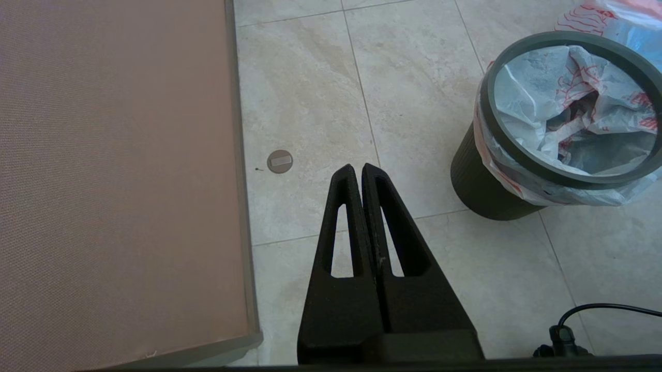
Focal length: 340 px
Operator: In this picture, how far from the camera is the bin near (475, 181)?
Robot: 619 mm
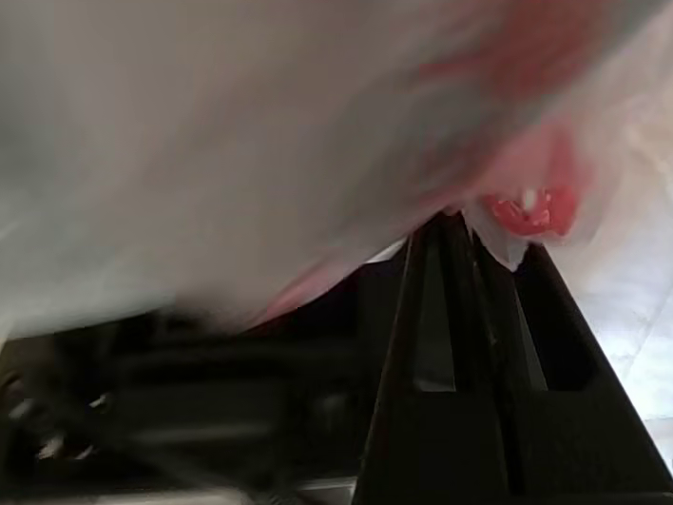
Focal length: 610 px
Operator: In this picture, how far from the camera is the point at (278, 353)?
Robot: 369 mm
